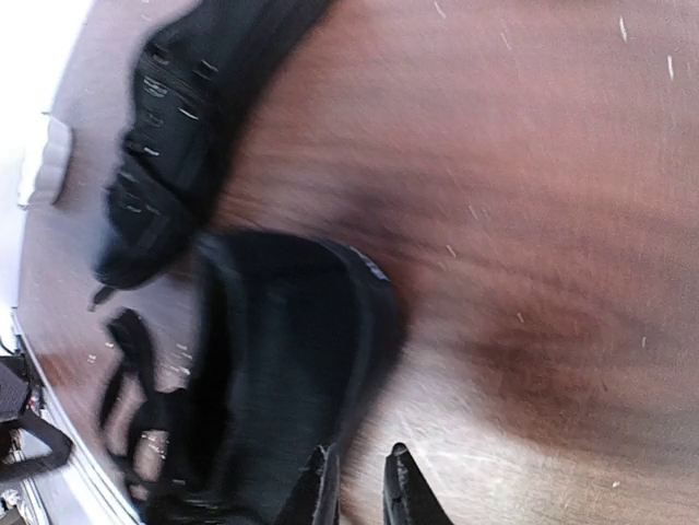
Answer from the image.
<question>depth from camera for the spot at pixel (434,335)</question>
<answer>It's 13.8 cm away.</answer>
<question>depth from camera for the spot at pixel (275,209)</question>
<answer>It's 18.2 cm away.</answer>
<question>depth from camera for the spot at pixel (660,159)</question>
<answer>It's 9.9 cm away.</answer>
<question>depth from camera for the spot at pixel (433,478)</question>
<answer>It's 13.2 cm away.</answer>
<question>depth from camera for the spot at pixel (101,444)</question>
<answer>It's 28.8 cm away.</answer>
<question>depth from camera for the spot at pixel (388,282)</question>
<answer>It's 14.9 cm away.</answer>
